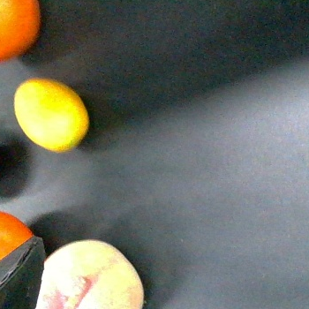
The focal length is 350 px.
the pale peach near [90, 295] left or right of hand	left
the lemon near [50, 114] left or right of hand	left
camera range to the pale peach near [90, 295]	24 centimetres
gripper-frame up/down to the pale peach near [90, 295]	13 centimetres down
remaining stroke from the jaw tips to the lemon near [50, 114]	21 centimetres
